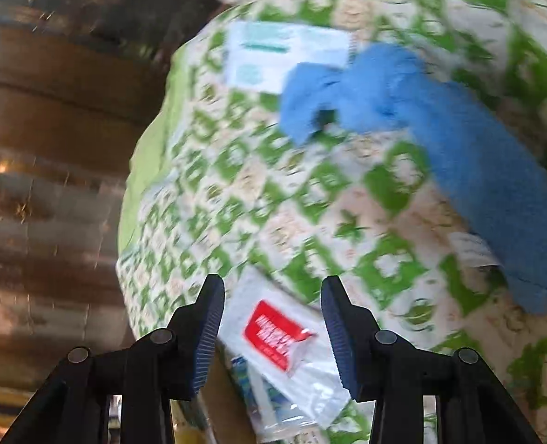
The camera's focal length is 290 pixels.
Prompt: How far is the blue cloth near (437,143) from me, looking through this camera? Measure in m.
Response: 0.126

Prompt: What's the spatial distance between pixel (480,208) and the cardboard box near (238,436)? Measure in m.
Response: 0.249

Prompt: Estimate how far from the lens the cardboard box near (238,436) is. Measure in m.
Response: 0.198

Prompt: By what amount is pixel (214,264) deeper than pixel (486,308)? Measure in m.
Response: 0.170

